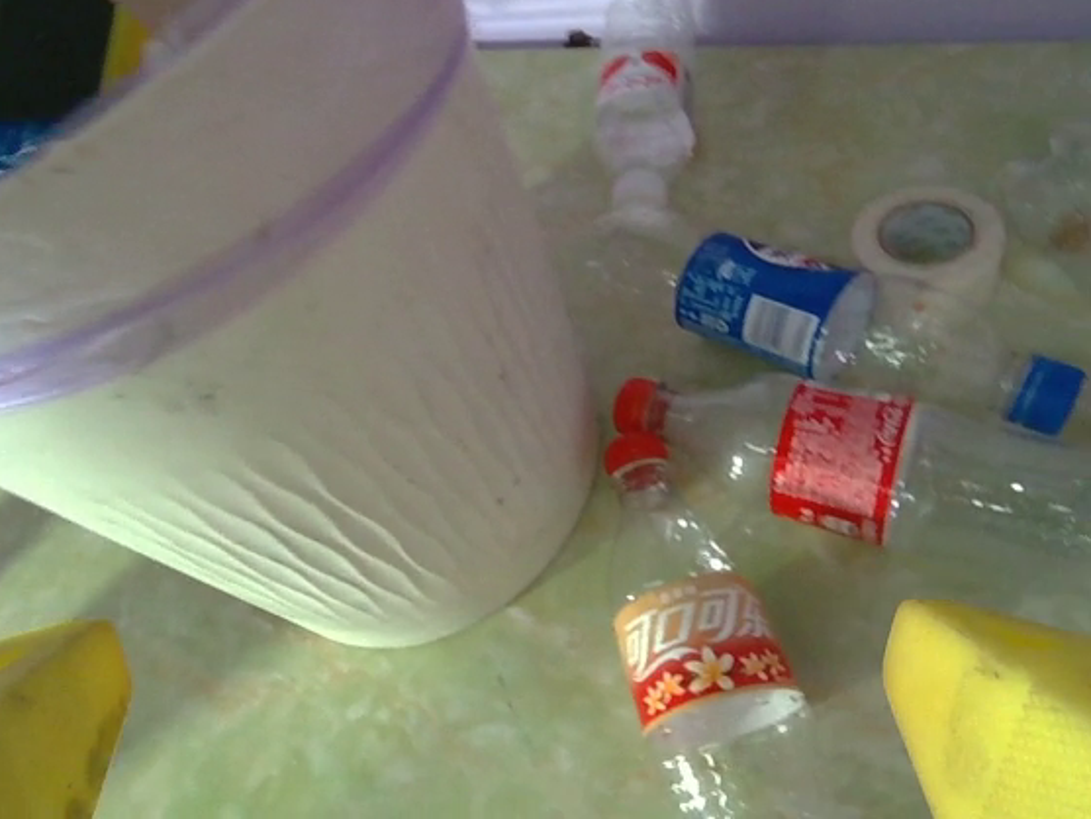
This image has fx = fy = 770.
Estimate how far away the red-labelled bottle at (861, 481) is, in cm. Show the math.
Physical size ≈ 5.9 cm
Edges: (851, 537), (878, 394)
Size in the image = √((878 − 851)² + (537 − 394)²) = 146 px
Distance = focal length × physical size ÷ size in the image = 770 × 5.9 ÷ 146 = 31.1 cm
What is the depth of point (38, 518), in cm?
55.0
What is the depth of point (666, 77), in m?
0.489
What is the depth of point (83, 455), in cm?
21.3
